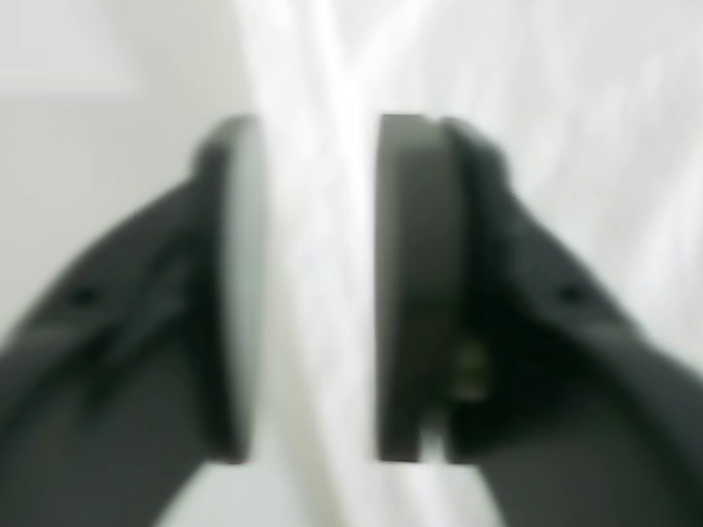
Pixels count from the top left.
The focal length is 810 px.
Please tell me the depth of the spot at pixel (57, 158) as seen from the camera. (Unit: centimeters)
14.6 cm.
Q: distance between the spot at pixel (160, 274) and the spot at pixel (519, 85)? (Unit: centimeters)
8.3 cm.
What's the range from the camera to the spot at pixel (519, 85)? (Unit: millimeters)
144 mm.
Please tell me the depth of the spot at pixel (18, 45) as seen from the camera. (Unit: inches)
5.7 in.
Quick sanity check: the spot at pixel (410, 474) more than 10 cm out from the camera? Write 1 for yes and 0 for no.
1
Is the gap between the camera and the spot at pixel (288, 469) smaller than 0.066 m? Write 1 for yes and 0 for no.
0
